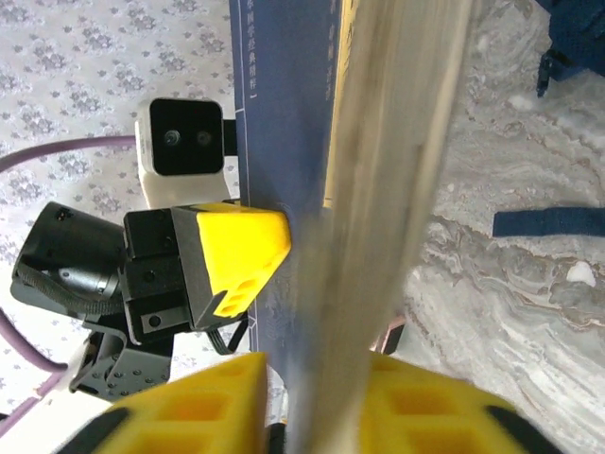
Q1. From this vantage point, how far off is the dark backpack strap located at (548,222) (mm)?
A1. Roughly 315 mm from the viewpoint.

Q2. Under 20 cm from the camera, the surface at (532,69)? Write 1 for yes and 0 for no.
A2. 0

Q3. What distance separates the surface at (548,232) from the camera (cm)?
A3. Roughly 31.4 cm from the viewpoint.

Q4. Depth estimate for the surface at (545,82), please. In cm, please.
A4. The surface at (545,82) sits about 33.1 cm away.

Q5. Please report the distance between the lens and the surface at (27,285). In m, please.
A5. I'd estimate 0.207 m.

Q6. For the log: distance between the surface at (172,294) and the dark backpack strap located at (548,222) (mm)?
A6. Best guess: 310 mm.

